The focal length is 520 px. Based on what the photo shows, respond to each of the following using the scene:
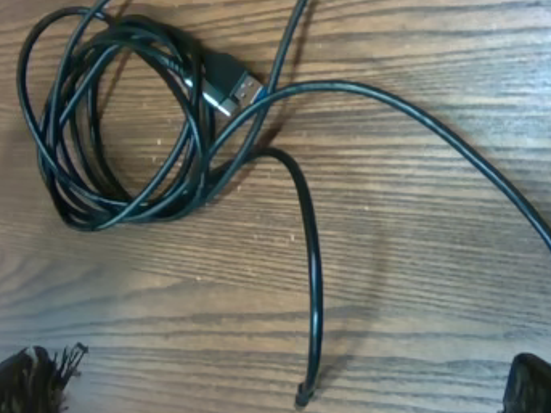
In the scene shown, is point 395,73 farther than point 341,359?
No

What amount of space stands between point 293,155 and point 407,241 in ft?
0.225

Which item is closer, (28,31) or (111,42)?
(111,42)

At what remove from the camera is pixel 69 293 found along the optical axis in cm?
36.6

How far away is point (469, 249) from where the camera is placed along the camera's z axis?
215mm

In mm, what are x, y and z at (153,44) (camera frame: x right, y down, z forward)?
(-65, -87, 276)

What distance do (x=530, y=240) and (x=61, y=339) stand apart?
0.319 m

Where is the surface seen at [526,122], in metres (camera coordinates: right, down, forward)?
(0.096, -0.032, 0.196)

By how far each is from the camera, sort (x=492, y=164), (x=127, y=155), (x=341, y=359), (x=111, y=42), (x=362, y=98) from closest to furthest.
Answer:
(x=492, y=164), (x=362, y=98), (x=341, y=359), (x=111, y=42), (x=127, y=155)

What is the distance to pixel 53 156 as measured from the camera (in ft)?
1.031

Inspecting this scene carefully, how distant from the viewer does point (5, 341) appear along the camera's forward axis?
421 mm

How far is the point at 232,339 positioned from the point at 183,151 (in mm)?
107

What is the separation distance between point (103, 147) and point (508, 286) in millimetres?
241

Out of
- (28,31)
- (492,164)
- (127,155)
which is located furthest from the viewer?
(28,31)

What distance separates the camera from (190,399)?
12.50 inches

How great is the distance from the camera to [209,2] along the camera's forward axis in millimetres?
266

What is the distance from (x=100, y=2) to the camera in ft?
0.946

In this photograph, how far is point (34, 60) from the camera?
349 millimetres

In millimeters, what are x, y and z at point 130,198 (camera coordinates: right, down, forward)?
(-86, -5, 316)

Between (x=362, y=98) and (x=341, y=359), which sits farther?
(x=341, y=359)

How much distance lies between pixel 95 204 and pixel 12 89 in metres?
0.125

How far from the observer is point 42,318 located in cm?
38.9

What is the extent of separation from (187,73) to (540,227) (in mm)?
176
